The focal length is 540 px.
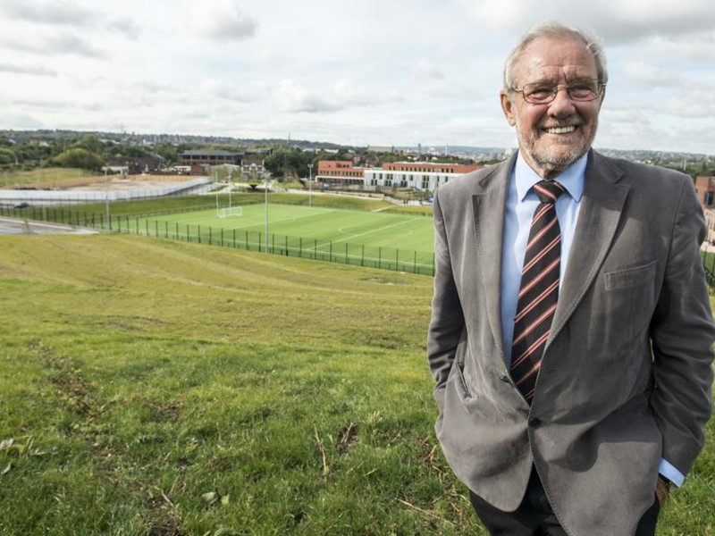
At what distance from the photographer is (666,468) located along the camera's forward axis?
7.13 ft

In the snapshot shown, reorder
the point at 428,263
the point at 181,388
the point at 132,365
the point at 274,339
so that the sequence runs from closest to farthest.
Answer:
1. the point at 181,388
2. the point at 132,365
3. the point at 274,339
4. the point at 428,263

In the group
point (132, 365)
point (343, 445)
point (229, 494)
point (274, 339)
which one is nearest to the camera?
point (229, 494)

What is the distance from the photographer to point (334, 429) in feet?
15.4

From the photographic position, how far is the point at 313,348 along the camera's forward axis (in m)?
10.6

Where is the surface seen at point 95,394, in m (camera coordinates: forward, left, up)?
(5.77, 2.79, -1.35)

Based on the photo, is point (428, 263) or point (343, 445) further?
point (428, 263)

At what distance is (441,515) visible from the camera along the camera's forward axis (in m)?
3.49

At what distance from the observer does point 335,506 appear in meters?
3.46

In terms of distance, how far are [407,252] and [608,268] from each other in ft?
144

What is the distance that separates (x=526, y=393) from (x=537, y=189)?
847 mm

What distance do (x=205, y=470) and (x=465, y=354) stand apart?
2.31 meters

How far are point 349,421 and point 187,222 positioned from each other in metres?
60.0

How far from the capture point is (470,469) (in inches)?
95.7

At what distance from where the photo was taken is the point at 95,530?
3176 mm

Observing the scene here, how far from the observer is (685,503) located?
3.56 m

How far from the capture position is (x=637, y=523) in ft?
7.02

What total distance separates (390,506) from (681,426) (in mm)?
1984

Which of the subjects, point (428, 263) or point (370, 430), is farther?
point (428, 263)

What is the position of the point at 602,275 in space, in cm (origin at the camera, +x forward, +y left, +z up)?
(202, -91, -3)

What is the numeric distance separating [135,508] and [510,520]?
92.8 inches

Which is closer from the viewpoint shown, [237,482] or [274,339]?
[237,482]

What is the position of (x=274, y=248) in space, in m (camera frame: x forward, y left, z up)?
(45.25, 6.89, 1.60)
